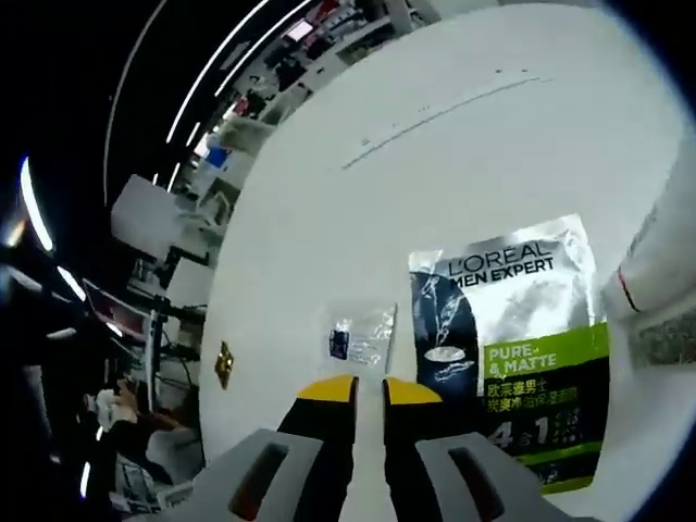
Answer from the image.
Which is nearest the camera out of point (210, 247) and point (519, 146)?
Point (519, 146)
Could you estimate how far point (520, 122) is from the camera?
13.0cm
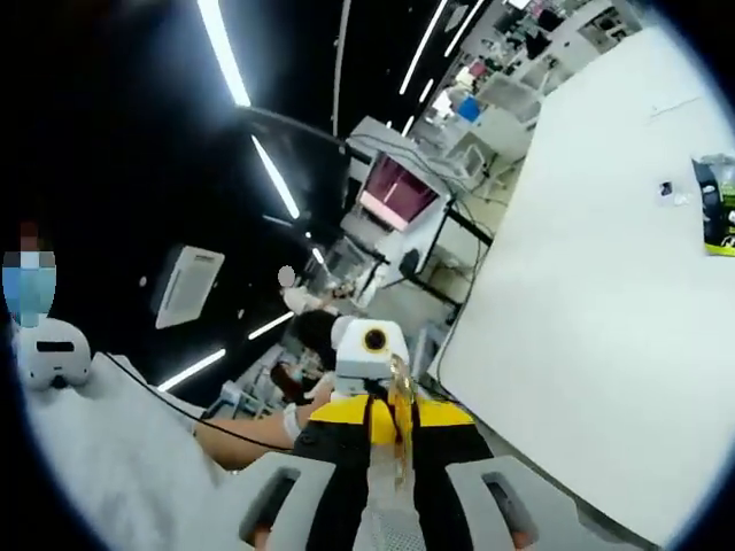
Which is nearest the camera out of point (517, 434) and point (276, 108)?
Point (517, 434)
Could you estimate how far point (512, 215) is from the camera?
51.7cm
